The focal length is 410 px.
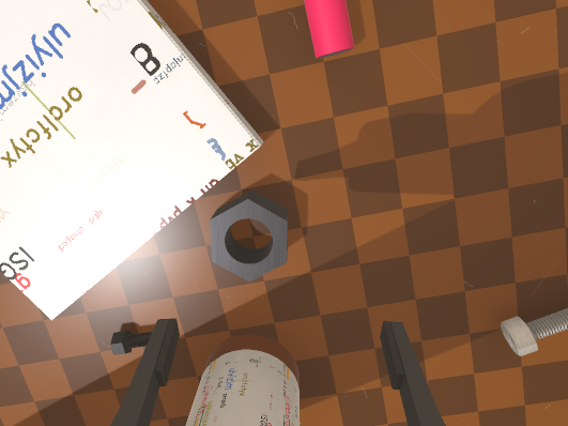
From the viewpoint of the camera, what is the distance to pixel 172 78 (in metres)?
0.185

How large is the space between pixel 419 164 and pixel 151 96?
13.8 cm

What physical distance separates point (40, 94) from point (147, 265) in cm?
10.4

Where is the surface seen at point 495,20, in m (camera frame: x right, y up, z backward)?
(0.100, 0.091, -0.190)

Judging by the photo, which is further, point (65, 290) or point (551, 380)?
point (551, 380)

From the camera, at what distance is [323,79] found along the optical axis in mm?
200

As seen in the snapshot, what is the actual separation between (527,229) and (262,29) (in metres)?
0.173

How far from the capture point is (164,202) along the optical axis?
0.666 feet

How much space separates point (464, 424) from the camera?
0.841ft

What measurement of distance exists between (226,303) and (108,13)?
161mm

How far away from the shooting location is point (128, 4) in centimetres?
17.7

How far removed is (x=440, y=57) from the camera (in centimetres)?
19.6

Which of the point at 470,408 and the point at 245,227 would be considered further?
the point at 470,408

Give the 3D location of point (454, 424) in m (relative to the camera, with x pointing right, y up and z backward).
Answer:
(0.105, -0.130, -0.257)

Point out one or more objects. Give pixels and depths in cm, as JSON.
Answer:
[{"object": "book", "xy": [65, 113], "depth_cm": 19.1}, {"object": "nut", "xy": [244, 256], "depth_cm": 21.6}, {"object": "bolt", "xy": [127, 341], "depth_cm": 23.6}]

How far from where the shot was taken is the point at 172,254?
0.753 feet

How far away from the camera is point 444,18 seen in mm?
191
